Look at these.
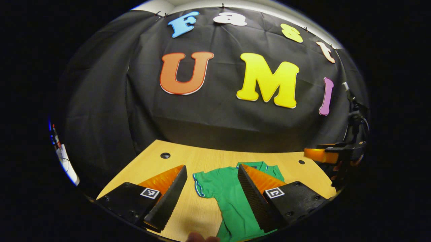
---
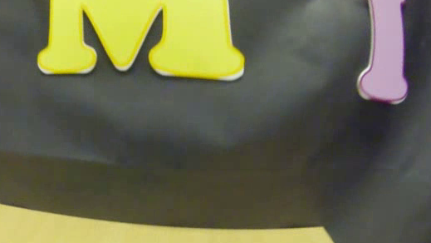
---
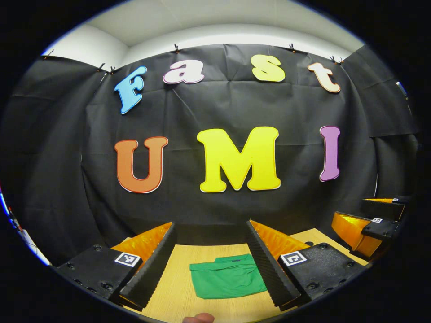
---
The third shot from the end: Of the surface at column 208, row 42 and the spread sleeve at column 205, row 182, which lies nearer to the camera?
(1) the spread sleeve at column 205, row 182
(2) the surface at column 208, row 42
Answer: (1)
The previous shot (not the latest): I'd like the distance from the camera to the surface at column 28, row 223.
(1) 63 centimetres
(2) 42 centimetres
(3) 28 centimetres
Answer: (2)
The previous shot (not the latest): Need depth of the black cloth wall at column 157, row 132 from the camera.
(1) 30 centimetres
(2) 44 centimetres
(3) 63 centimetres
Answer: (2)
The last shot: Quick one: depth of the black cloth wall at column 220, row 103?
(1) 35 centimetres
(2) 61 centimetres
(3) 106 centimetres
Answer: (1)
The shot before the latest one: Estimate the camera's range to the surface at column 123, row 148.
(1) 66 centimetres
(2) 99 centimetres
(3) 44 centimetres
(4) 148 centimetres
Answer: (3)
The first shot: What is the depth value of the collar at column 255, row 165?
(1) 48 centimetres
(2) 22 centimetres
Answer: (1)
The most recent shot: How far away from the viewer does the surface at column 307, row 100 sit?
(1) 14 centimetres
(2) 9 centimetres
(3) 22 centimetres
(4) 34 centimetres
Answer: (4)
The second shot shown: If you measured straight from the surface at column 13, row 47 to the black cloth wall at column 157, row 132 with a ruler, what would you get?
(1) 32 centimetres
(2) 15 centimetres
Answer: (1)
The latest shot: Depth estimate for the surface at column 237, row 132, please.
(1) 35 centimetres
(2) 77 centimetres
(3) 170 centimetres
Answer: (1)
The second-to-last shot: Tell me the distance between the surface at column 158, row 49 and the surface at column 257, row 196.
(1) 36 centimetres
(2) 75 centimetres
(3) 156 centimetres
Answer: (1)
